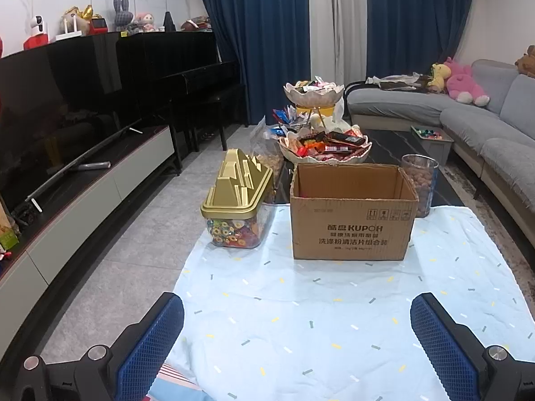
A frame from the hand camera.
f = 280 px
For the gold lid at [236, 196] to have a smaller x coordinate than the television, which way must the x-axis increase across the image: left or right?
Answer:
left
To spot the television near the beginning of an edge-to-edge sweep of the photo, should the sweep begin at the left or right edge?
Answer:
left
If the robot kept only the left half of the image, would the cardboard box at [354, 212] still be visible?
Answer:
no
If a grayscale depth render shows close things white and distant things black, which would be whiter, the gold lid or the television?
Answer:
the gold lid
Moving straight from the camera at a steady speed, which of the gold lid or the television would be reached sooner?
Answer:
the gold lid
